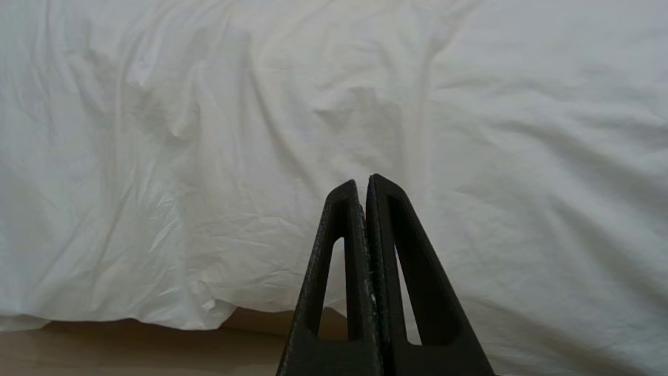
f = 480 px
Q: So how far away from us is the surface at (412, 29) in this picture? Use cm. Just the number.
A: 52.0
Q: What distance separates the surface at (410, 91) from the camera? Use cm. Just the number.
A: 50.2
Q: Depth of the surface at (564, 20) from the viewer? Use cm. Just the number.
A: 51.3
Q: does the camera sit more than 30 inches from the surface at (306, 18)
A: no
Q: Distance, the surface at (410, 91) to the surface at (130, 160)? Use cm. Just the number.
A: 33.6
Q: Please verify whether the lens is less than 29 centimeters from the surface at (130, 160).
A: no
